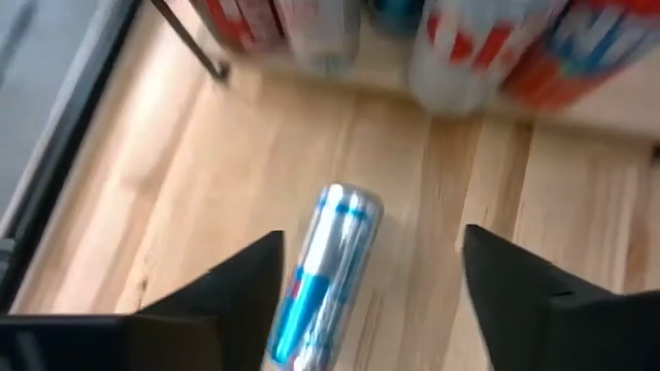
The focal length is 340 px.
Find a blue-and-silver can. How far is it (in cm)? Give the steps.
Pixel: (307, 330)
Edge pixels: (293, 272), (356, 292)
Size in pixels = sqrt((356 - 293)^2 + (292 - 272)^2) = 66 px
Real size: about 4.8 cm
Depth = focal length * real size / size in pixels = 340 * 4.8 / 66 = 24.7 cm
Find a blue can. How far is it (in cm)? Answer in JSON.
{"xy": [399, 19], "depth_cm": 25.1}
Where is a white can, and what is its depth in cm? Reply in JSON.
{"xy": [322, 21], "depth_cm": 20.7}
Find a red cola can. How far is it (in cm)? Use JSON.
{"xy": [603, 34], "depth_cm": 16.4}
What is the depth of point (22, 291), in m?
0.295
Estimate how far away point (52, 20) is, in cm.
34.8
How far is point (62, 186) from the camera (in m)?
0.315
